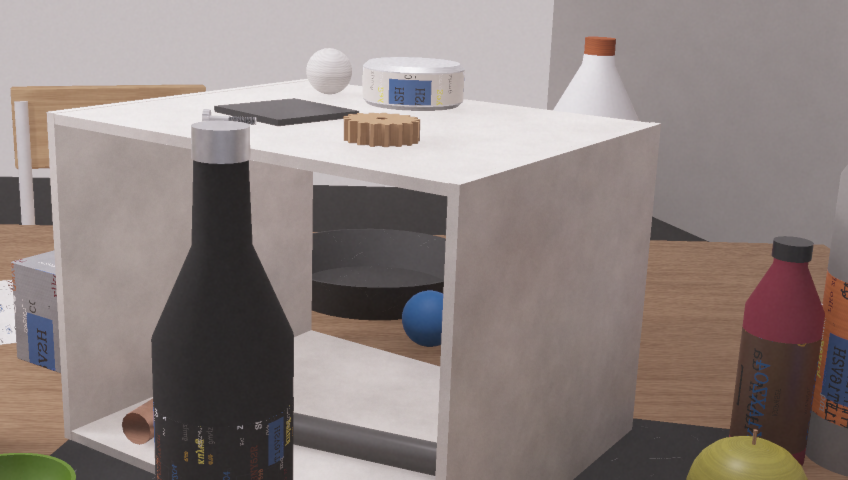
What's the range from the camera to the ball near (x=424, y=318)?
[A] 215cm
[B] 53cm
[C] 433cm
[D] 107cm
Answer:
D
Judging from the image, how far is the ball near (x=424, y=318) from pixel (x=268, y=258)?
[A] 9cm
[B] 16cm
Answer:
B
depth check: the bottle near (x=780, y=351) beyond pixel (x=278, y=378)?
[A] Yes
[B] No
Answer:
A
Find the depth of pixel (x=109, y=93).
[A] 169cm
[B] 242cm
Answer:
B
